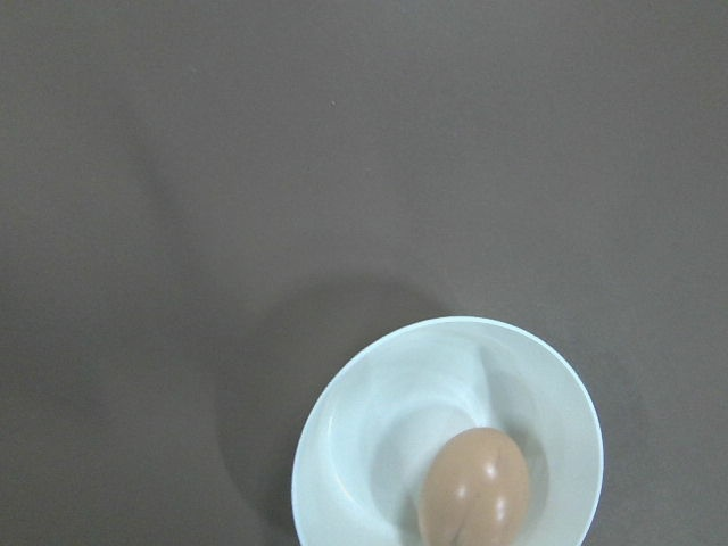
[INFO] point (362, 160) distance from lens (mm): 223
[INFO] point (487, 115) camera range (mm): 231
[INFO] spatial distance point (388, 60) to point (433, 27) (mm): 25
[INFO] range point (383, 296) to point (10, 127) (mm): 157
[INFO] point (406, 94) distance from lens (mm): 224
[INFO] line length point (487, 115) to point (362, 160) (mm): 59
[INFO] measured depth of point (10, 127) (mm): 195
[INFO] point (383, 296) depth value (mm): 228
